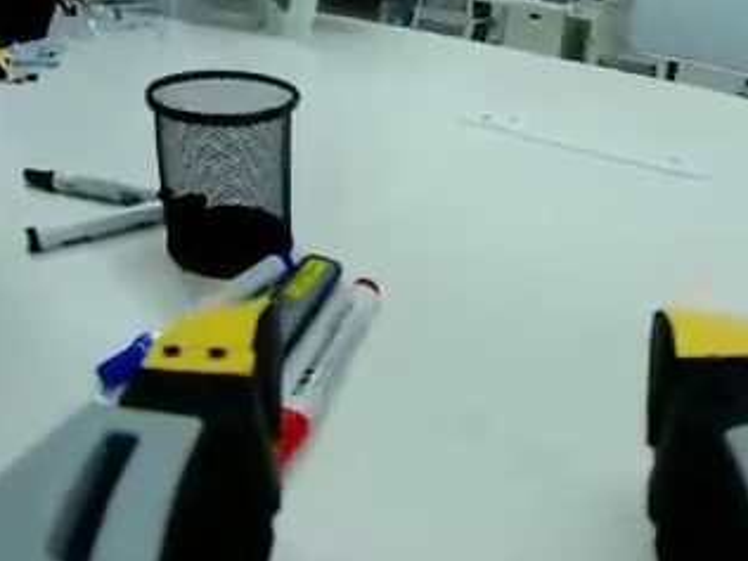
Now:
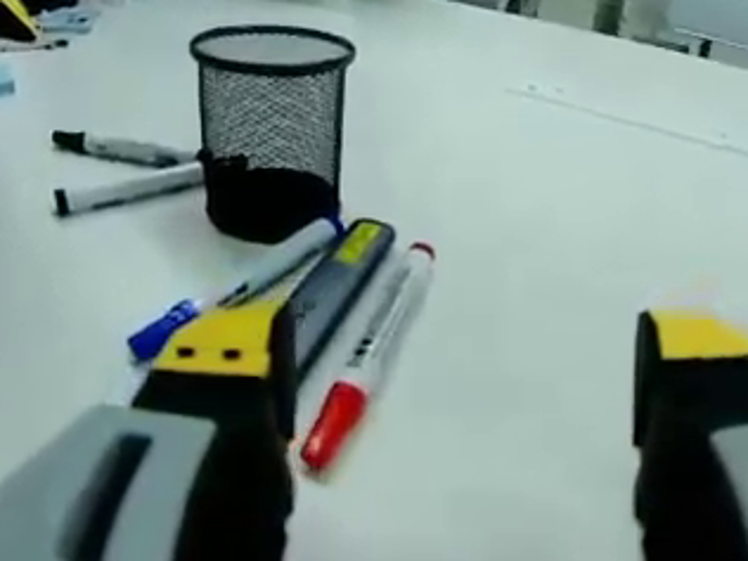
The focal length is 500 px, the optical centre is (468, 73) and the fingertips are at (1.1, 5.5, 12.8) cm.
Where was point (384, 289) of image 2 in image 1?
[327, 325]
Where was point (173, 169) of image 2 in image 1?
[137, 207]
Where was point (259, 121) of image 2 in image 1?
[214, 163]
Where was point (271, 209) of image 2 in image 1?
[226, 245]
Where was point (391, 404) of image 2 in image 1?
[335, 429]
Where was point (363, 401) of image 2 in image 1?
[306, 426]
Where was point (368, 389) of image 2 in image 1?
[310, 415]
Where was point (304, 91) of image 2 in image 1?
[254, 134]
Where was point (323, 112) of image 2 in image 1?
[272, 153]
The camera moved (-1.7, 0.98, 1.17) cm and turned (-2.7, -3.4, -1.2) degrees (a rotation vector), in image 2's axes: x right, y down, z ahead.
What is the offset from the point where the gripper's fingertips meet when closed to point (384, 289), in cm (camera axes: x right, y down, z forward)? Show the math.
In image 1: (327, 325)
Lens distortion: too large to triangulate
Estimated depth ≈ 20.5 cm
Right of the camera ≈ -3.7 cm
Down from the camera ≈ 9.6 cm
Offset = (right, down, depth) − fingertips = (-3.7, 9.6, 20.5) − (1.1, 5.5, 12.8) = (-4.8, 4.1, 7.7) cm
Between the fingers? no
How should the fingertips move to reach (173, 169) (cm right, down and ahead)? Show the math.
In image 1: (137, 207)
Lens distortion: too large to triangulate
Estimated depth ≈ 25.9 cm
Right of the camera ≈ -17.7 cm
Down from the camera ≈ 5.7 cm
Offset = (right, down, depth) − fingertips = (-17.7, 5.7, 25.9) − (1.1, 5.5, 12.8) = (-18.8, 0.2, 13.1) cm
Between the fingers? no
